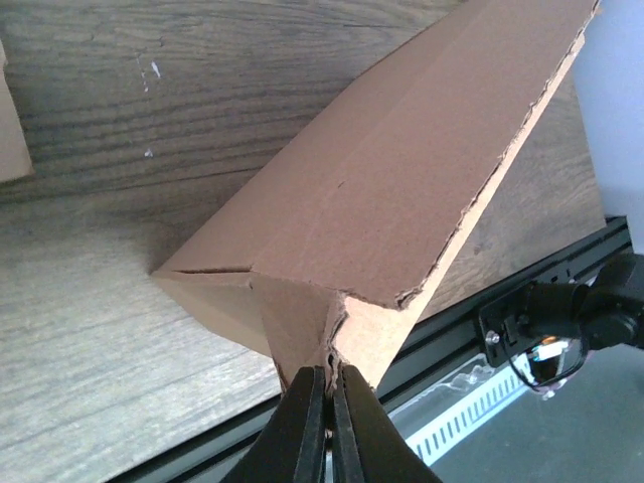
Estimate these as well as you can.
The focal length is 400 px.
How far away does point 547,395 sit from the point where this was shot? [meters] approximately 0.479 meters
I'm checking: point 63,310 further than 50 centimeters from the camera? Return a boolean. false
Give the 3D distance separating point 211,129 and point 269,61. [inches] approximately 3.3 inches
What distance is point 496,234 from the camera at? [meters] approximately 0.469 meters
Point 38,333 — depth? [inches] approximately 9.3 inches
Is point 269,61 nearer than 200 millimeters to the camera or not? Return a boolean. false
